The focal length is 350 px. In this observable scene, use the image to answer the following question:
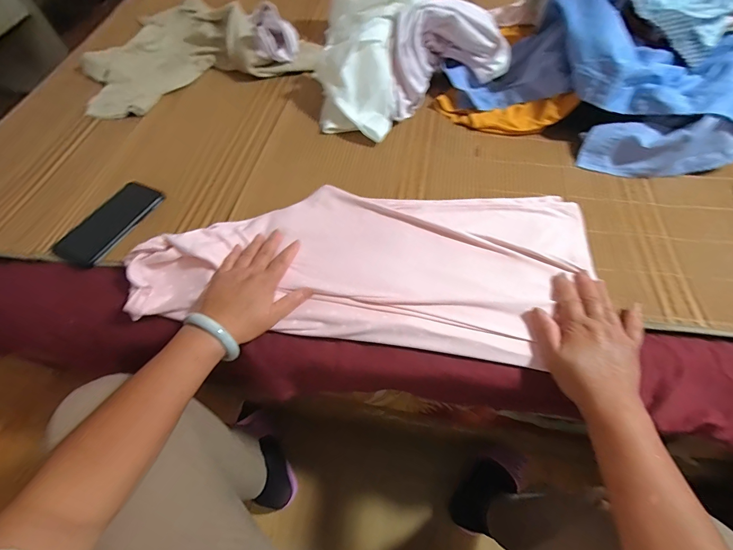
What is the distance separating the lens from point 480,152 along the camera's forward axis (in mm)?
610

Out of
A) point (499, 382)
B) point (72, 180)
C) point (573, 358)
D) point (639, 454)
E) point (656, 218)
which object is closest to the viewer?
point (639, 454)

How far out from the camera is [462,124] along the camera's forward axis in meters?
0.647

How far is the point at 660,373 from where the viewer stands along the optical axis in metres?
0.411

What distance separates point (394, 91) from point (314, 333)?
17.96 inches

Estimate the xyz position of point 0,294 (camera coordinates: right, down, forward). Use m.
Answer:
(-0.586, 0.031, 0.559)

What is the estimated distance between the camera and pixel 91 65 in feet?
2.449

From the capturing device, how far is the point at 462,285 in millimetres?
458

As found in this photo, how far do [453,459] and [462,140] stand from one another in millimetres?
634

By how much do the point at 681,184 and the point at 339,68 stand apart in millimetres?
595

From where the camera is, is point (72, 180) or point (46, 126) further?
point (46, 126)

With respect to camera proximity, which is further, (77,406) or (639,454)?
(77,406)

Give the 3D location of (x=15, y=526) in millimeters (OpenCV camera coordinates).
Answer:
(-287, 205, 285)

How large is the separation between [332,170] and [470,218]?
0.248 m

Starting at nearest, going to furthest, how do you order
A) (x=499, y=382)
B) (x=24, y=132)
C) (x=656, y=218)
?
1. (x=499, y=382)
2. (x=656, y=218)
3. (x=24, y=132)

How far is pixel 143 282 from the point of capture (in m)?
0.477

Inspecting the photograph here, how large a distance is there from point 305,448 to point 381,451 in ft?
0.546

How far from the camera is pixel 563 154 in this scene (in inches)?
23.75

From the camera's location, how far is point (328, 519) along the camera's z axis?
71.6cm

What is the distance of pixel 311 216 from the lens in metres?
0.521

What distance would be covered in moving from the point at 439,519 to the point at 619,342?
528 mm

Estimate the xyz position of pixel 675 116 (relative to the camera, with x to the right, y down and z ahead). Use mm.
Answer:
(470, -242, 532)

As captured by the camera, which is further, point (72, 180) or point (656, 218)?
point (72, 180)
